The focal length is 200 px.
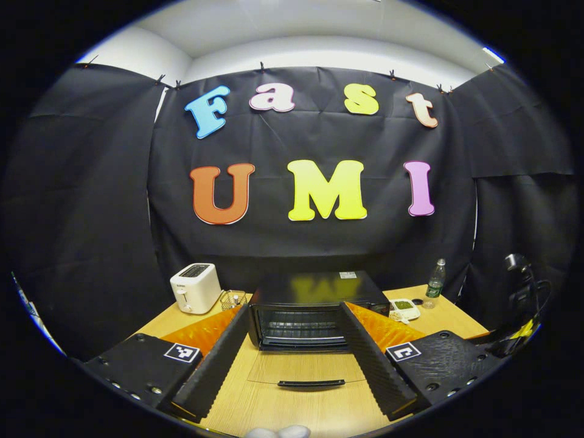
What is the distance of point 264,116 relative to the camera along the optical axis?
0.761 m

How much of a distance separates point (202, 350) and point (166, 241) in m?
0.900

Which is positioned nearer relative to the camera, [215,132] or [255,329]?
[255,329]

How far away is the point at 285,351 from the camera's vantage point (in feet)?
1.234

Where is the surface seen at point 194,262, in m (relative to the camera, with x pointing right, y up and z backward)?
(-0.436, -0.217, -0.768)

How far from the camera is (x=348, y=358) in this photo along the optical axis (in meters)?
0.344

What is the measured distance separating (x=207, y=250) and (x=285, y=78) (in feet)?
3.408

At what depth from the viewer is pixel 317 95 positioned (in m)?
0.754

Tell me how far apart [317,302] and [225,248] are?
511 millimetres

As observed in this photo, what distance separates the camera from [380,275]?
748mm

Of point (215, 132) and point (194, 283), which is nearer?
point (194, 283)

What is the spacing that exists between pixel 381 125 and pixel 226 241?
3.008 ft

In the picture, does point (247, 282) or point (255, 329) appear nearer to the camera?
point (255, 329)

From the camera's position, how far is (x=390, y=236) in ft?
2.414

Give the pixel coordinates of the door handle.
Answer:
(309, 384)

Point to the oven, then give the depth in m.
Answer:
(309,310), 0.352 m

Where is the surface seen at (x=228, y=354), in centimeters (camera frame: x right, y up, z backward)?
(-3.8, -8.9, -8.2)

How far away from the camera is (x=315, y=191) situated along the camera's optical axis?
0.761 m

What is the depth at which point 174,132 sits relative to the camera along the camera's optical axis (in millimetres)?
737
